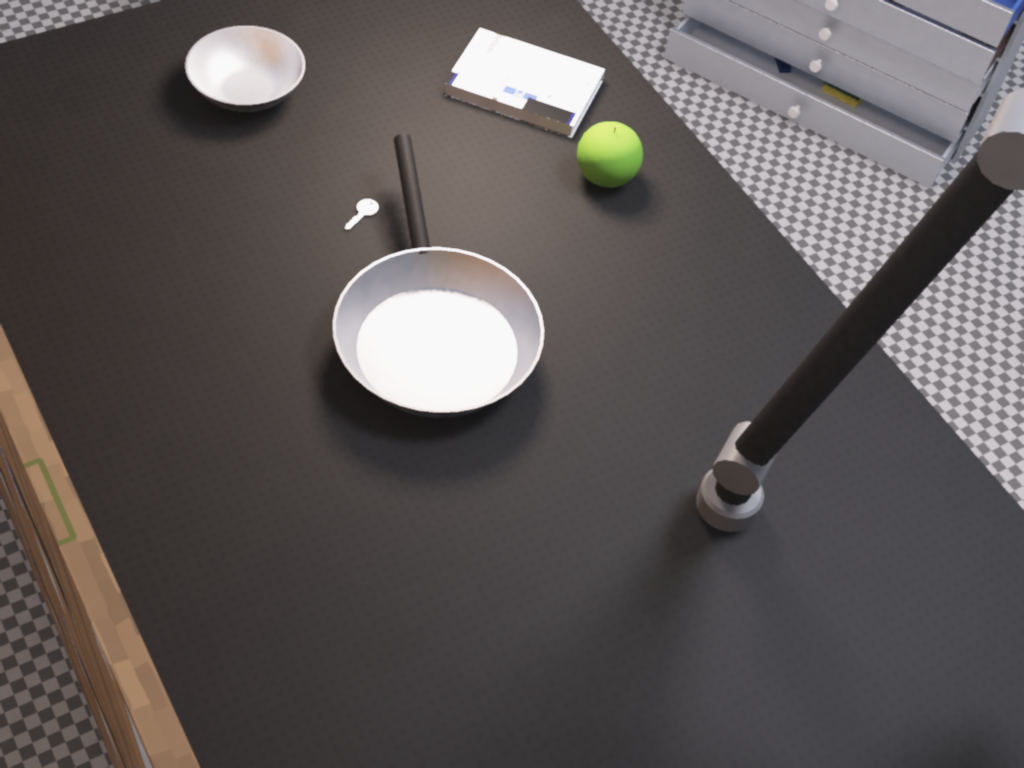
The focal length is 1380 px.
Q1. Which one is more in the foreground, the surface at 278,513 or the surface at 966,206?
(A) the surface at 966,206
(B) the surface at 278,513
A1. (A) the surface at 966,206

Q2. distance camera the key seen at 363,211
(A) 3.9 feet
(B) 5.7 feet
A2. (B) 5.7 feet

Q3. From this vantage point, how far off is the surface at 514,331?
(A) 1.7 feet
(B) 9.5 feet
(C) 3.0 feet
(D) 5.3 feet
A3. (D) 5.3 feet

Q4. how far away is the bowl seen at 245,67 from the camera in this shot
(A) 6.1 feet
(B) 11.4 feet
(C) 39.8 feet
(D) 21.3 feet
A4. (A) 6.1 feet

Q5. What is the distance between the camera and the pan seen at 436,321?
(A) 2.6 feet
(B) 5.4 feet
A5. (B) 5.4 feet

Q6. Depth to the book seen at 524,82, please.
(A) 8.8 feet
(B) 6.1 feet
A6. (B) 6.1 feet

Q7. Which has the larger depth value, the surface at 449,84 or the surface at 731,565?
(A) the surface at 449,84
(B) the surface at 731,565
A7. (A) the surface at 449,84

